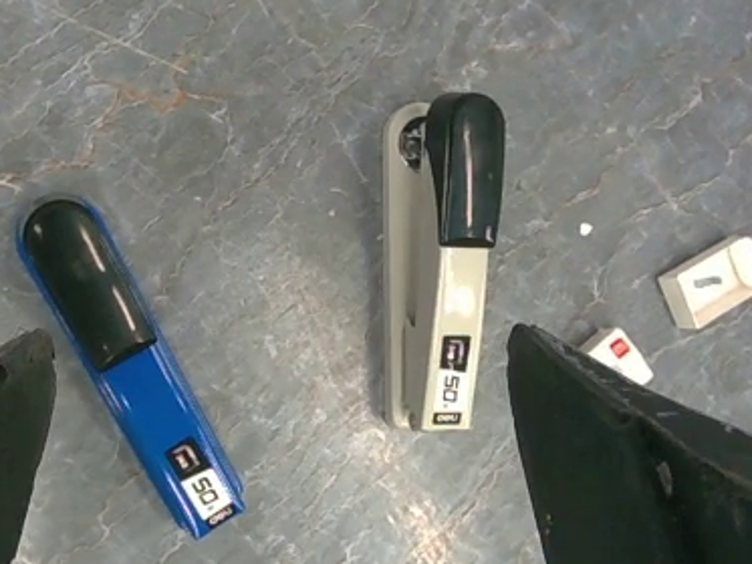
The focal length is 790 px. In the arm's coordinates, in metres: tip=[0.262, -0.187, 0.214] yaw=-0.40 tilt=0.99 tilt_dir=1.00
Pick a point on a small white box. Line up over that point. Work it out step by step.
Small white box: at (722, 278)
Going straight down, the gripper lands at: (168, 334)
Error right in the picture: about 0.284 m
Error up in the picture: about 0.026 m
Picture right, in the arm's axes = (cos(yaw), sin(yaw)) = (cos(-0.40), sin(-0.40)) = (0.921, -0.389)
Picture up, in the arm's axes = (-sin(yaw), cos(yaw)) = (0.389, 0.921)
Move = error right * picture right + error up * picture up = 0.284 * (0.921, -0.389) + 0.026 * (0.389, 0.921) = (0.272, -0.087) m
Goal = tip + move = (0.262, -0.187) + (0.272, -0.087) = (0.534, -0.274) m
Length of the move = sqrt(0.272^2 + (-0.087)^2) = 0.286 m
Lined up before moving (within 0.02 m)? 0.286 >= 0.02, so no
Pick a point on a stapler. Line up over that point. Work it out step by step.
Stapler: at (444, 144)
Going straight down, the gripper lands at: (168, 334)
Error right in the picture: about 0.105 m
Error up in the picture: about 0.077 m
Picture right, in the arm's axes = (cos(yaw), sin(yaw)) = (cos(-0.40), sin(-0.40)) = (0.921, -0.389)
Picture up, in the arm's axes = (-sin(yaw), cos(yaw)) = (0.389, 0.921)
Move = error right * picture right + error up * picture up = 0.105 * (0.921, -0.389) + 0.077 * (0.389, 0.921) = (0.127, 0.030) m
Goal = tip + move = (0.262, -0.187) + (0.127, 0.030) = (0.389, -0.157) m
Length of the move = sqrt(0.127^2 + 0.030^2) = 0.130 m
Lined up before moving (within 0.02 m)? 0.130 >= 0.02, so no
